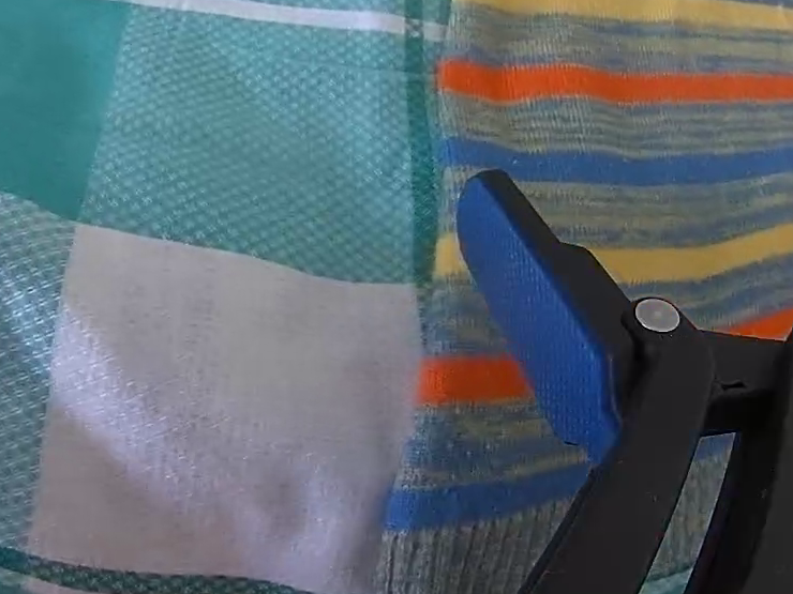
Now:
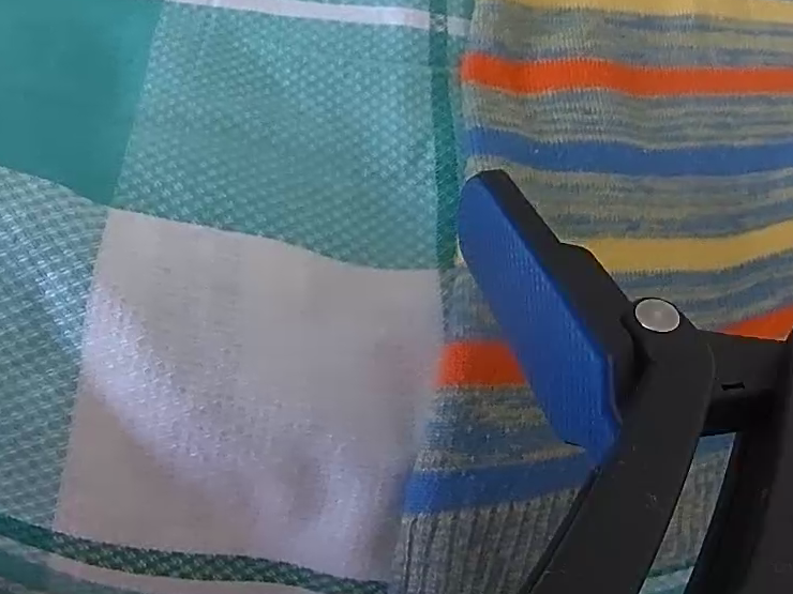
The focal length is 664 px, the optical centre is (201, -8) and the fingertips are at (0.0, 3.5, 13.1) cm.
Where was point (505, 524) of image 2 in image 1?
[487, 541]
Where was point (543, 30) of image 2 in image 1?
[521, 36]
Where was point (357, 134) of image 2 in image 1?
[331, 143]
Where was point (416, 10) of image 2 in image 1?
[391, 14]
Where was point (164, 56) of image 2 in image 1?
[132, 62]
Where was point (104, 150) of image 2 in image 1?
[71, 161]
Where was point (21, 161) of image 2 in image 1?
out of view
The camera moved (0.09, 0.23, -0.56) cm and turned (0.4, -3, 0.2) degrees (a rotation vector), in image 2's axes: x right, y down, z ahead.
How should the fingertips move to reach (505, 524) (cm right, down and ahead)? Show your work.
Match in image 1: (487, 541)
Lens distortion: too large to triangulate
Depth by eye ≈ 9.2 cm
Right of the camera ≈ 6.2 cm
Down from the camera ≈ 10.9 cm
Offset = (right, down, depth) − fingertips = (6.2, 10.9, 9.2) − (0.0, 3.5, 13.1) = (6.2, 7.4, -3.9) cm
Would closing now pinch that exact spot? no
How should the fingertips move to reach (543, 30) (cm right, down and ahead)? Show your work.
Match in image 1: (521, 36)
Lens distortion: too large to triangulate
Depth by eye ≈ 16.4 cm
Right of the camera ≈ 9.4 cm
Down from the camera ≈ 1.0 cm
Offset = (right, down, depth) − fingertips = (9.4, 1.0, 16.4) − (0.0, 3.5, 13.1) = (9.4, -2.5, 3.3) cm
Would closing now pinch that exact spot? no
